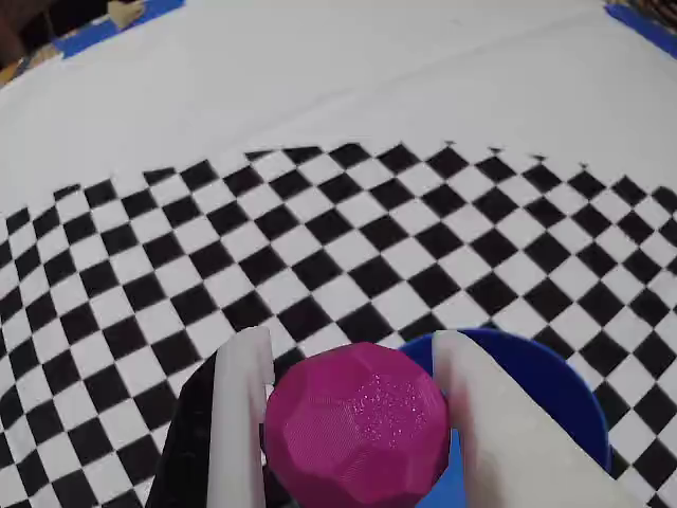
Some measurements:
Operator: What's the distance to the box at [549, 392] from the camera position (m)?
Robot: That's 0.221 metres.
Operator: What's the distance from my viewpoint to the spot at pixel [3, 234] (m)?
Robot: It's about 0.288 metres away.
Operator: how far is the box at [549, 392] from the spot at pixel [603, 396] in real life
[m]
Robot: I get 0.037 metres.
Operator: The spot at pixel [48, 275]: more than 0.5 metres from the lens or not? Answer yes or no.
Robot: No
Operator: How far does the camera sit from the spot at pixel [194, 55] (m)?
Robot: The depth is 0.399 metres.
Operator: How far off is the spot at pixel [571, 403] from whoever took this picture (m)?
Robot: Estimated at 0.210 metres.
Operator: How far is it from the spot at pixel [541, 358] over to the spot at pixel [571, 403] (m)?
Robot: Around 0.023 metres.
Operator: Find the depth of the spot at pixel [541, 358]. [m]
Robot: I'd say 0.214 metres.
